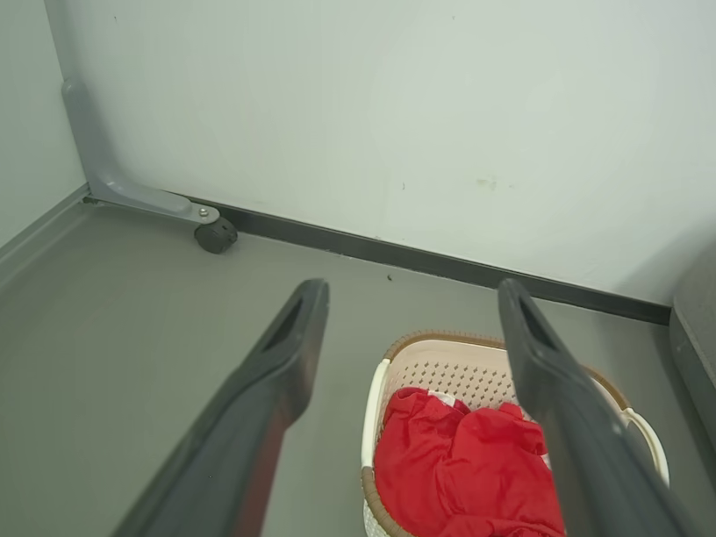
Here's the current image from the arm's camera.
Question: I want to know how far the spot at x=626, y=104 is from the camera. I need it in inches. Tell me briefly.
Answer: 21.4 inches or so.

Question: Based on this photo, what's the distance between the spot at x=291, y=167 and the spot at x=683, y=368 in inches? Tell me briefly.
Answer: ~28.3 inches

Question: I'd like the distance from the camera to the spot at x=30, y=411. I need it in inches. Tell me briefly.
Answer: Maybe 20.8 inches.

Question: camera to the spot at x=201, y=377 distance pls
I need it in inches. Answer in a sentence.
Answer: The depth is 23.2 inches.

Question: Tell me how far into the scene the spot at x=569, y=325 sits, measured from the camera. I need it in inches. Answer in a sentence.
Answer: The camera is 29.1 inches from the spot at x=569, y=325.

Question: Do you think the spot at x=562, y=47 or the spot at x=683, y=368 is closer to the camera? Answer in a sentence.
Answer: The spot at x=562, y=47 is closest.

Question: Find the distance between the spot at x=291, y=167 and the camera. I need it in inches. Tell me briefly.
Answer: 27.9 inches.

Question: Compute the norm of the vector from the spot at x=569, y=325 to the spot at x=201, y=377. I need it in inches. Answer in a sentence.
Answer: I'd say 24.3 inches.

